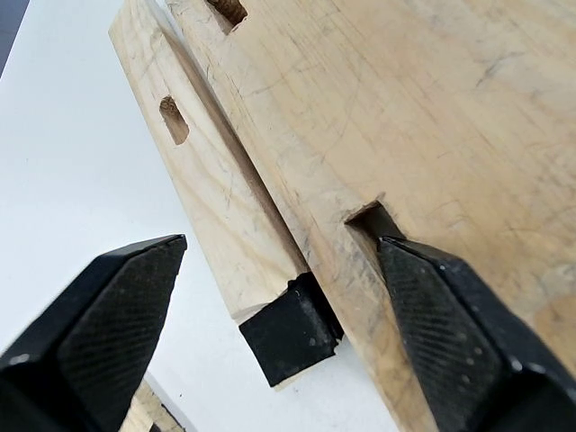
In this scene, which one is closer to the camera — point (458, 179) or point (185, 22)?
point (458, 179)

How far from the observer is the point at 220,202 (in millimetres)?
127

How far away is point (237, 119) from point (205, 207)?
4.3 cm

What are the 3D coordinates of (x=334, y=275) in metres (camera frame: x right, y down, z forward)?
(0.016, 0.016, 0.096)

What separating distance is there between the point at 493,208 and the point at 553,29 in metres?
0.060

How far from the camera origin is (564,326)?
0.075 metres

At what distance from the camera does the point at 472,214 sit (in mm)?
89

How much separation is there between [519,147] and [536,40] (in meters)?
0.036

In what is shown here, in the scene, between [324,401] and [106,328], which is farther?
[324,401]

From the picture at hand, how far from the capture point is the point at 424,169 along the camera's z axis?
0.097 metres

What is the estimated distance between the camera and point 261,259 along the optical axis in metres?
0.115

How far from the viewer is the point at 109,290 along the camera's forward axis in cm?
6.1

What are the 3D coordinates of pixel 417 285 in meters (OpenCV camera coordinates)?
(0.034, 0.015, 0.073)

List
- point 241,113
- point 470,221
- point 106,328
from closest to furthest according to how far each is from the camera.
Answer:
point 106,328 < point 470,221 < point 241,113

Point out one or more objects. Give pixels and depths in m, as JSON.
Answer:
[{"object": "capped leg", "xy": [217, 189], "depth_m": 0.128}]

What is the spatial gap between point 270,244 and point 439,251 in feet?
0.208

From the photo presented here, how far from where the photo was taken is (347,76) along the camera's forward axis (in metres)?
0.111

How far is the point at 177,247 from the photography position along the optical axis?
0.094m
